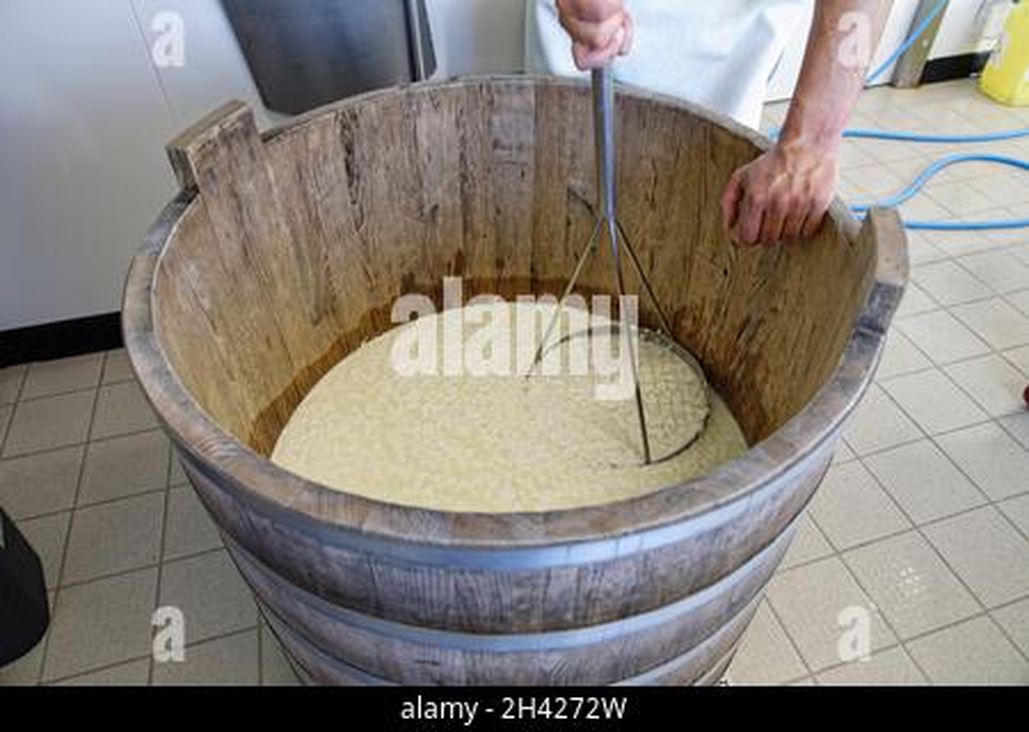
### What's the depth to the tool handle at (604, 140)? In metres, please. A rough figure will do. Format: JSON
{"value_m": 1.41}

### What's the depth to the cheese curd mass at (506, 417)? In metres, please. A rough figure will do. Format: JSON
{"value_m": 1.65}

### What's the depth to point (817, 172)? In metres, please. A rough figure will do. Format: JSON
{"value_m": 1.33}

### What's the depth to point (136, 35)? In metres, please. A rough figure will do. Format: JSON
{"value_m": 1.73}

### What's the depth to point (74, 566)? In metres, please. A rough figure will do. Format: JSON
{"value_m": 1.71}

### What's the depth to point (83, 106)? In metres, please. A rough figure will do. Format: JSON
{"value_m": 1.78}

